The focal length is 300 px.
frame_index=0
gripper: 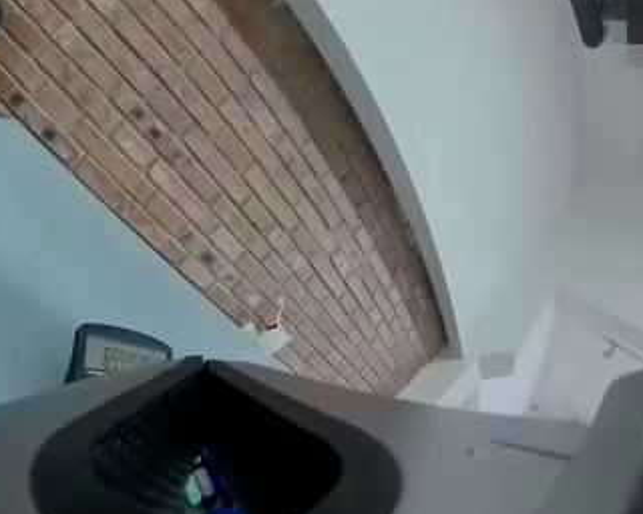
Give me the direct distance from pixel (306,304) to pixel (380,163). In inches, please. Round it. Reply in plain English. Looks like 21 in.
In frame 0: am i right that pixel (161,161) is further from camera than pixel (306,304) no
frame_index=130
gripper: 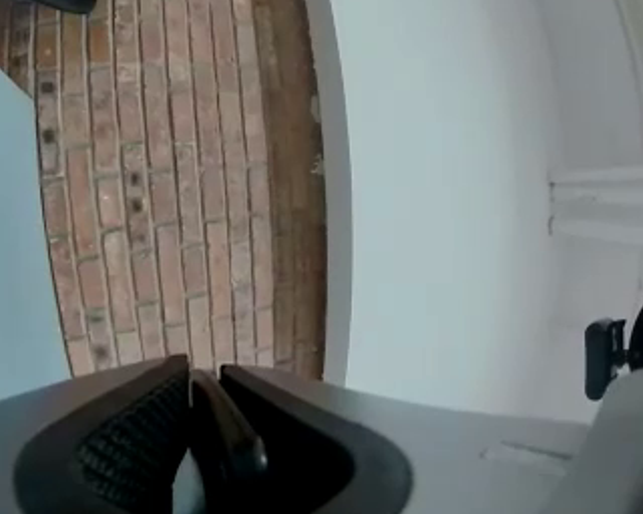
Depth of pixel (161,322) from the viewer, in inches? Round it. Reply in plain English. About 25 in from the camera.
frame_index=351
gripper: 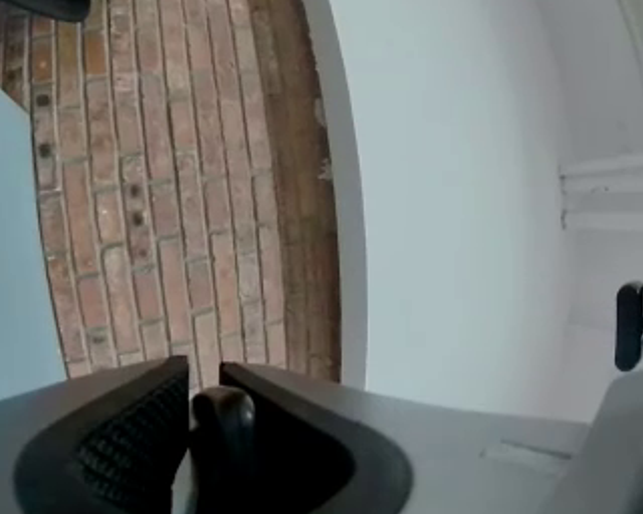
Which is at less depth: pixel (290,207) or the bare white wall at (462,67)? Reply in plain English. Pixel (290,207), by the look of it.
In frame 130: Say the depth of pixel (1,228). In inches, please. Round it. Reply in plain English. Looks like 11 in.
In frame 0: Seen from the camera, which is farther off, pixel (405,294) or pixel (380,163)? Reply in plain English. Pixel (405,294), by depth.
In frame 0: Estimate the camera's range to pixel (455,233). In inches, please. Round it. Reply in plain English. Depth: 46 in.
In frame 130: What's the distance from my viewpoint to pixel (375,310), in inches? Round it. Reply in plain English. The depth is 32 in.
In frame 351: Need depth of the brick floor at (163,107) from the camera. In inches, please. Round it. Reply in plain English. 21 in or so.
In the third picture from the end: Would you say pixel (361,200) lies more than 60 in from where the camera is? no
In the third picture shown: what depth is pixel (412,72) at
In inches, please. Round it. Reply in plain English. 29 in from the camera.
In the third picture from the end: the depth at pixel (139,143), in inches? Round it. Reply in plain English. Around 22 in.
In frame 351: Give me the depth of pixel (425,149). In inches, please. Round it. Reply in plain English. It's 31 in away.
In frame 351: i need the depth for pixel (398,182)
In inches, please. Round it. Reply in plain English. 29 in, roughly.
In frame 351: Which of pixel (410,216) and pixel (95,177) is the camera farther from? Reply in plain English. Pixel (410,216) is further away.
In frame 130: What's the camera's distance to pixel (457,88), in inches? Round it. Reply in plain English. I'd estimate 35 in.
